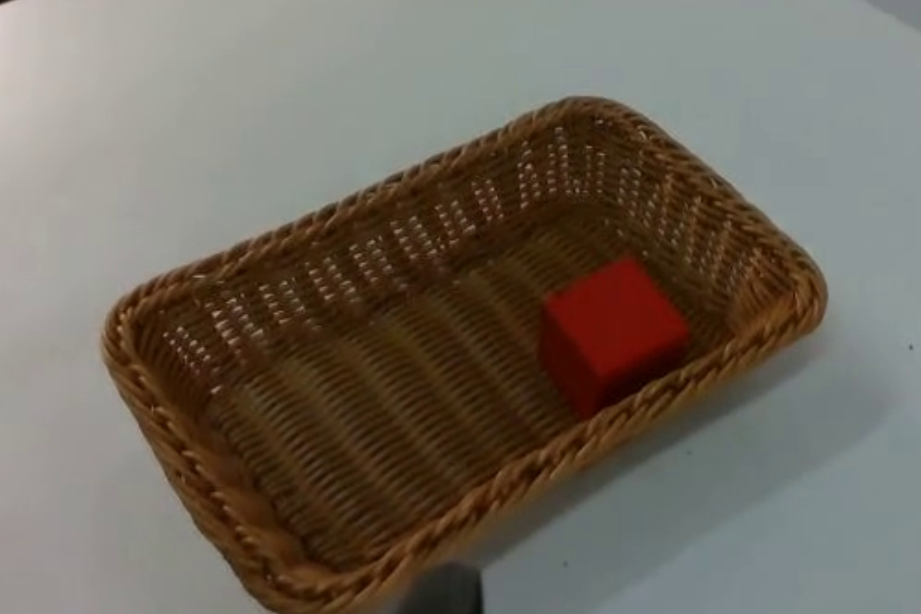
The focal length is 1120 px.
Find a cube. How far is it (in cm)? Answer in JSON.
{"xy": [613, 335], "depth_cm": 49.9}
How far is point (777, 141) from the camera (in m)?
0.688
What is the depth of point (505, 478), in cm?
45.7
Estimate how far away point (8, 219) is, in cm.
63.4
